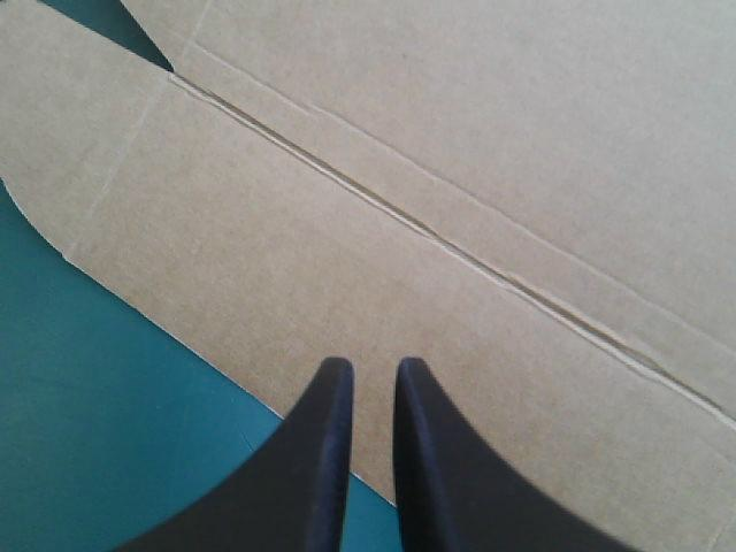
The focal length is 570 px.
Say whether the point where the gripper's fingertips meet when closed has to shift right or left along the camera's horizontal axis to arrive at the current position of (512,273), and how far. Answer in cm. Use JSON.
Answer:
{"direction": "right", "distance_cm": 6.2}

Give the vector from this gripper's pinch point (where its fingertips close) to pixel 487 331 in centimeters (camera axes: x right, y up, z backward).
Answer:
(5.0, -0.3, -12.0)

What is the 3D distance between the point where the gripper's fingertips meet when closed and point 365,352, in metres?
0.123

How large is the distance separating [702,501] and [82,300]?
27.4cm

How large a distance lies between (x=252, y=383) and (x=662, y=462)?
16.9cm

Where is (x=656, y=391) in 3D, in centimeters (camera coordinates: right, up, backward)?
(11.7, -5.8, -23.2)

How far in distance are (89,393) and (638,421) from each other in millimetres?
233

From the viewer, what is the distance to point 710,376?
23.1 centimetres

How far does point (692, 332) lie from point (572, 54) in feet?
0.450

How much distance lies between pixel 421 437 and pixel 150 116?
242mm

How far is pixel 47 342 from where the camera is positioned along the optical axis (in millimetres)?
261

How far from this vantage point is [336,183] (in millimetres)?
264

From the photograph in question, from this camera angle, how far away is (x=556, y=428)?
232 millimetres

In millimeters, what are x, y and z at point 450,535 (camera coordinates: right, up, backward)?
(9, -31, -62)

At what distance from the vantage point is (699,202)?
24.8 centimetres

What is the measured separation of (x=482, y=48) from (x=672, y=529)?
0.724ft

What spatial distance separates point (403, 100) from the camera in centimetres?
27.1

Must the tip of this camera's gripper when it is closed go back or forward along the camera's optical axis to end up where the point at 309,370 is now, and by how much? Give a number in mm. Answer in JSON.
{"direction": "forward", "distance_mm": 123}

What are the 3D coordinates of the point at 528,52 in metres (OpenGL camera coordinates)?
(0.077, 0.094, -0.274)

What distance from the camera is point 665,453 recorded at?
0.226 m

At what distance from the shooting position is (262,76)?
28.0 cm

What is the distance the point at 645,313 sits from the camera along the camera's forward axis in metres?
0.239
